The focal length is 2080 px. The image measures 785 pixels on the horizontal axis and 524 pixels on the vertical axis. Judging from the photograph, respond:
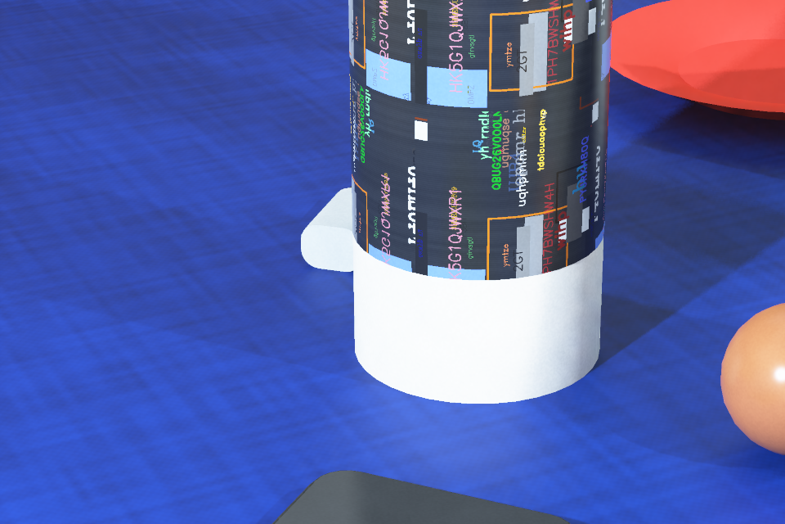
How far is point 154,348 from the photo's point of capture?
2.125 feet

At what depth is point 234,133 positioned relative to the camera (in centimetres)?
81.8

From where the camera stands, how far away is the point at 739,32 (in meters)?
0.907

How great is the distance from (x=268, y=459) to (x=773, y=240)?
223 millimetres

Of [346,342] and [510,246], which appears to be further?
[346,342]

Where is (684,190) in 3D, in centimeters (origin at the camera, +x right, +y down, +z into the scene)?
(10.6, -2.6, 76.1)

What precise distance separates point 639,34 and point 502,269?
0.317 metres

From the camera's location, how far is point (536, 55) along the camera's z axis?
1.875 feet

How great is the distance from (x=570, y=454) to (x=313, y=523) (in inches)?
3.39

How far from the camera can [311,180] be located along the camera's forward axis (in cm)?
77.2

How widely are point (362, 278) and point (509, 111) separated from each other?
77mm

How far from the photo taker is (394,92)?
1.912 ft

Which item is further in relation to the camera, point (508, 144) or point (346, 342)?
point (346, 342)

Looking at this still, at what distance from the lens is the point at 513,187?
1.921 feet

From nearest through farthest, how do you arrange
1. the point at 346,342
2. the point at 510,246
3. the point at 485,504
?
the point at 485,504, the point at 510,246, the point at 346,342

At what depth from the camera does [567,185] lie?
1.949 feet

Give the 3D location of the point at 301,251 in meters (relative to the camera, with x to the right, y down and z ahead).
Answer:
(-0.031, -0.004, 0.714)

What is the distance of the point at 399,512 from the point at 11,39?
45.1 centimetres

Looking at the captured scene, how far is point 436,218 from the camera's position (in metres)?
0.591

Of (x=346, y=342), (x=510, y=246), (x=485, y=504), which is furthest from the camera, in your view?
(x=346, y=342)

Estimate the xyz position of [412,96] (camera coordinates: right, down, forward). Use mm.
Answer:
(6, -46, 579)

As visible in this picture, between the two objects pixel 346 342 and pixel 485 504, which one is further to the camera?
pixel 346 342

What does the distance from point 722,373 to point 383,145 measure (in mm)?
115
